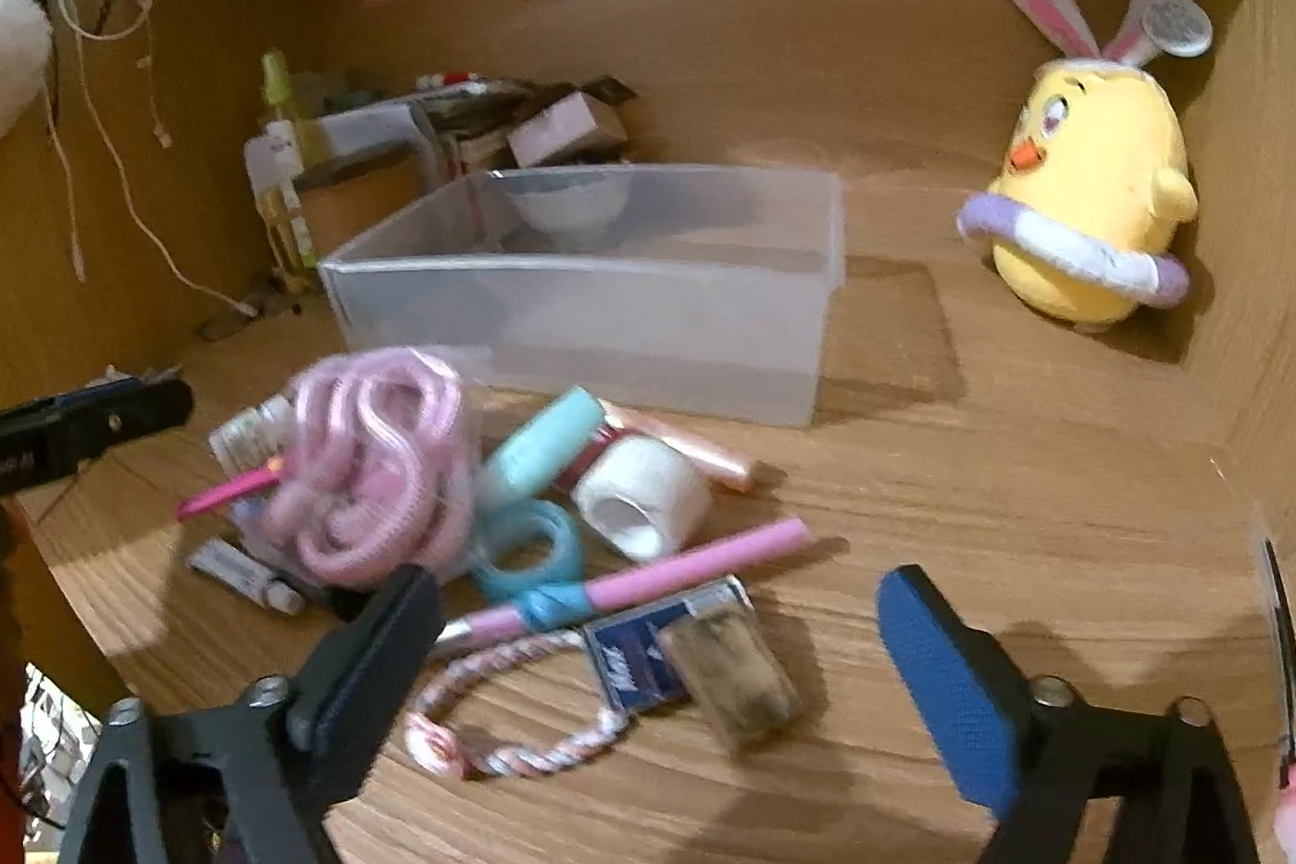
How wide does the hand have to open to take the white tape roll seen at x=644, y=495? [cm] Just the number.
3.9
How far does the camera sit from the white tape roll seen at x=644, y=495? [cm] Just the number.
17.6
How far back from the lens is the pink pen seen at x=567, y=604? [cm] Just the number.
16.4
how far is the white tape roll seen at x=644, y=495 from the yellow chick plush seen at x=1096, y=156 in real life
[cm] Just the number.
30.0
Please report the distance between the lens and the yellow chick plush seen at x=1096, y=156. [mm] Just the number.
219
